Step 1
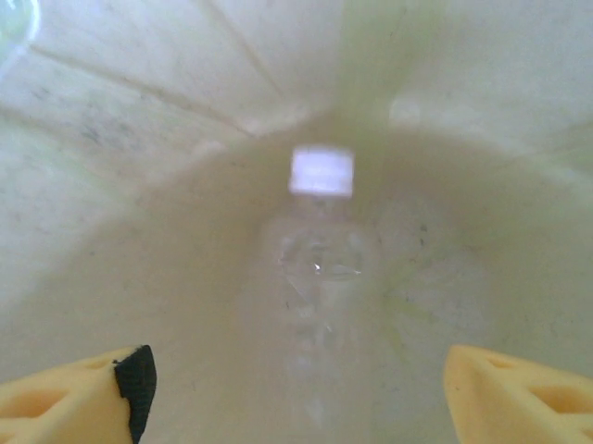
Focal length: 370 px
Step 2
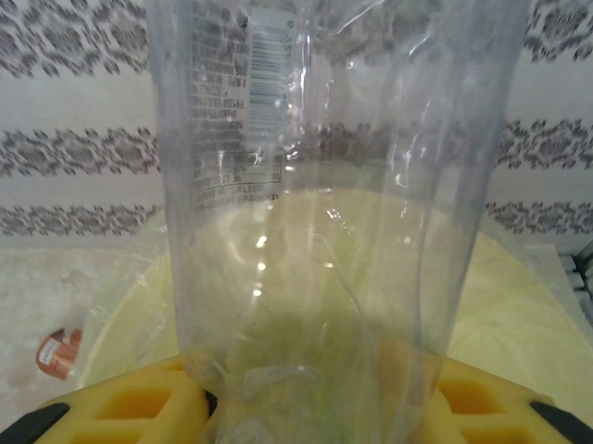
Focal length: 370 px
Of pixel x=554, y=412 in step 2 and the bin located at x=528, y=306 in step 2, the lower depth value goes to pixel x=554, y=412 in step 2.
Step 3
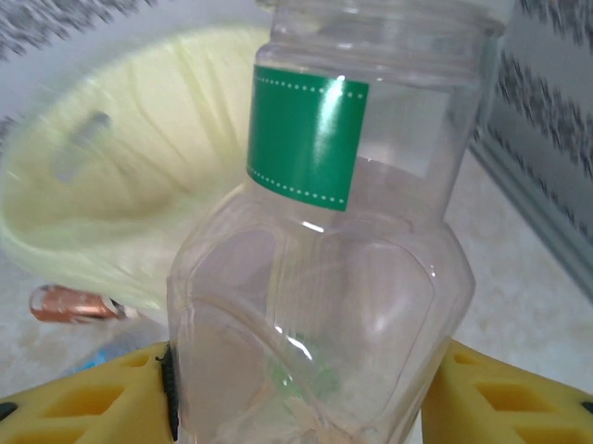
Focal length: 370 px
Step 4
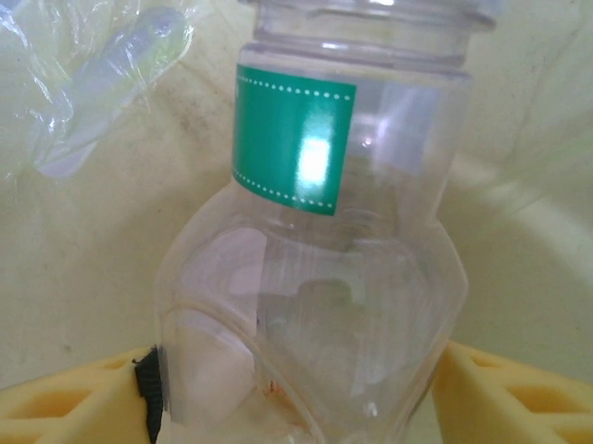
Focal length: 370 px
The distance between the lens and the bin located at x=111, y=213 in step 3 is 0.378 metres.
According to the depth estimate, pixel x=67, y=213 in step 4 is 0.155 metres from the camera.
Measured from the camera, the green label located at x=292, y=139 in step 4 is 0.091 metres away.
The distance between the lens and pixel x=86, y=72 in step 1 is 0.124 metres.
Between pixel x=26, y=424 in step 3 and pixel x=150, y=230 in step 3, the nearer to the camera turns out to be pixel x=26, y=424 in step 3.
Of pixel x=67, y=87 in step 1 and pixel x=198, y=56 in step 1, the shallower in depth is pixel x=67, y=87 in step 1.
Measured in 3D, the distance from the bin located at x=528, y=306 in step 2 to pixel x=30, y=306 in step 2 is 0.630 metres.
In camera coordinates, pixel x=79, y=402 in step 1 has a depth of 0.064 metres.
